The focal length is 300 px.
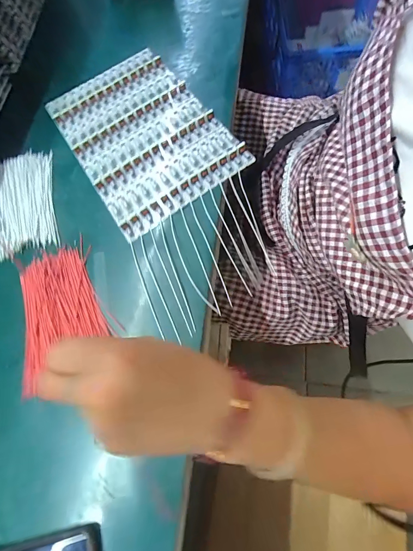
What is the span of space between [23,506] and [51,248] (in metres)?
0.263

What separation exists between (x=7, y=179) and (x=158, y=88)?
0.254 m

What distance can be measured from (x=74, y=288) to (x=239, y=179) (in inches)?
9.61

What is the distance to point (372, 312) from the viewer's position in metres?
0.299

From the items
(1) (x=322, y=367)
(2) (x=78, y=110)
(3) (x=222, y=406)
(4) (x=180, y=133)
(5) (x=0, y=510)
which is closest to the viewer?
(3) (x=222, y=406)

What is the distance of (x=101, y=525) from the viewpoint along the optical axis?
29.9cm

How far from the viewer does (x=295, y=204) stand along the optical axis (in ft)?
1.355

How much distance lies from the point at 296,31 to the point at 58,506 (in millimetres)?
1723

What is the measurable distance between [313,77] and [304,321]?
89.1 cm

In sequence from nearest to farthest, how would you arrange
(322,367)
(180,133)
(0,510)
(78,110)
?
(0,510) < (180,133) < (78,110) < (322,367)

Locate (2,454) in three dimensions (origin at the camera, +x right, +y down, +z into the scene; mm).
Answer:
(-203, 177, 329)

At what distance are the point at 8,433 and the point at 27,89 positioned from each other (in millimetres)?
549

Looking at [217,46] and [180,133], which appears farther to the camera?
[217,46]

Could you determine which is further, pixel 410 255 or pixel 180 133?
pixel 180 133

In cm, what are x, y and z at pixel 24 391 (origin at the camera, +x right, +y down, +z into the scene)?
(-19.1, 12.0, 33.9)

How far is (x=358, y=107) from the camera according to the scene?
9.09 inches

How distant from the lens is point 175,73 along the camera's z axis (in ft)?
1.479

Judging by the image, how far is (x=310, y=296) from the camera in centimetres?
44.0

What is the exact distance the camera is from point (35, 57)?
20.97 inches

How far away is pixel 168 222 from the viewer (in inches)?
14.84

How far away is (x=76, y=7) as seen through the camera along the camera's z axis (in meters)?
0.576

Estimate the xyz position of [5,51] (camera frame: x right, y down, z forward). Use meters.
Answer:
(-0.327, -0.366, 0.474)

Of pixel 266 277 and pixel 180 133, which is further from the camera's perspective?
pixel 266 277
